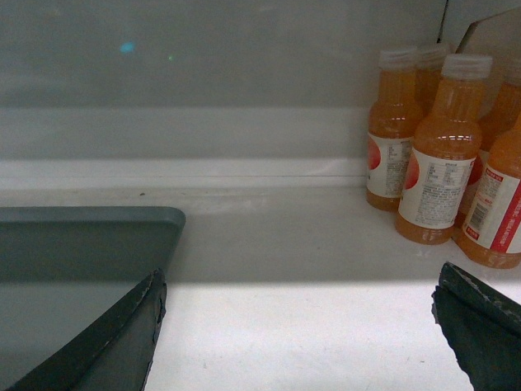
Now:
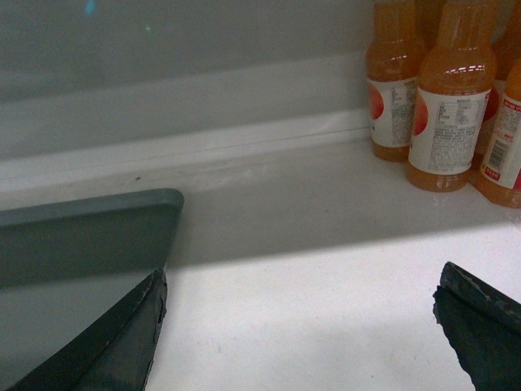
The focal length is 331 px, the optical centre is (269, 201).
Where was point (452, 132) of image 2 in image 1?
[440, 191]
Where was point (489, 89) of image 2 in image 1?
[474, 157]
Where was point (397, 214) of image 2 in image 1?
[383, 259]
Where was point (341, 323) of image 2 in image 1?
[323, 354]
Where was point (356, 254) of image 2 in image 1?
[342, 291]
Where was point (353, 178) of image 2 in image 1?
[345, 221]
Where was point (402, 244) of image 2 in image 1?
[385, 287]
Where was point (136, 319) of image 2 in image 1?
on the gripper
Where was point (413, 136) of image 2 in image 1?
[404, 189]
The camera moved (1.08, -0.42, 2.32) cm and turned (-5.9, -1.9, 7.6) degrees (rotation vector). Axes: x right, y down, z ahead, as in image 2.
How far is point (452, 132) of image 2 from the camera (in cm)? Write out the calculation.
Same point in image 1: (440, 191)
Lens distortion: small
Corrected for the turn = (440, 191) rotated by (5.9, 1.9, -7.6) degrees = (451, 132)
Disparity in x = 451 - 452 = -1 px, too small to triangulate
Depth ≈ 30.9 cm
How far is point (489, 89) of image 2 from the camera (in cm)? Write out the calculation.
Same point in image 1: (474, 157)
Lens distortion: small
Corrected for the turn = (474, 157) rotated by (5.9, 1.9, -7.6) degrees = (484, 91)
Disparity in x = 484 - 489 = -5 px, too small to triangulate
Depth ≈ 29.3 cm
